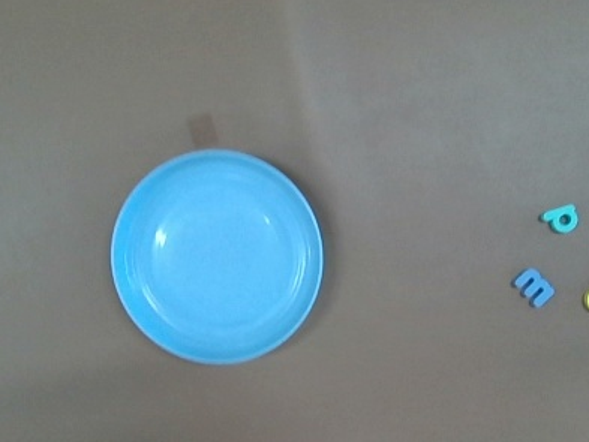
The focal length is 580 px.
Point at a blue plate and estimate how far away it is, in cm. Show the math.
Position in the image: (218, 241)
Endpoints: (141, 182), (293, 333)
Span in the image = √((293 - 141)² + (333 - 182)²) = 214 px
Real span ≈ 19.9 cm
Distance from the camera = focal length × real span / span in the image = 580 × 19.9 / 214 = 53.9 cm
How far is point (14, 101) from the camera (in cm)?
54.4
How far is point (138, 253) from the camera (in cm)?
55.3
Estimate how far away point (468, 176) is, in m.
0.558
